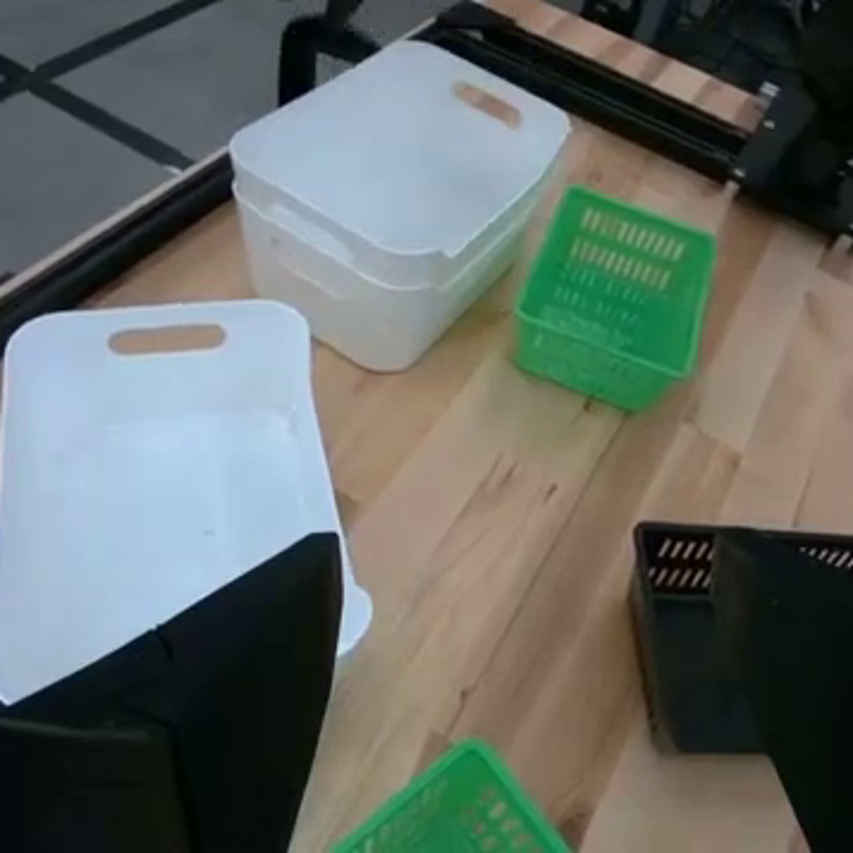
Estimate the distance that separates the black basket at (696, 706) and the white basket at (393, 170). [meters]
Approx. 0.334 meters
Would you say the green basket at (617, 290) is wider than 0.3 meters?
No
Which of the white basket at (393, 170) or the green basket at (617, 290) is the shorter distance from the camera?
The white basket
